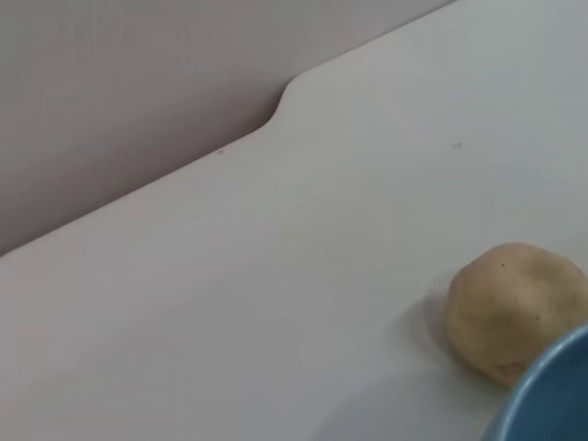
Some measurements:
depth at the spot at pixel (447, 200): 15.5 inches.
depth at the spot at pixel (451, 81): 18.5 inches.
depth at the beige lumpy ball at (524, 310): 11.6 inches.
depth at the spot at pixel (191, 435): 11.2 inches.
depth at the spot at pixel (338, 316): 13.1 inches.
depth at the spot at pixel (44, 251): 13.2 inches.
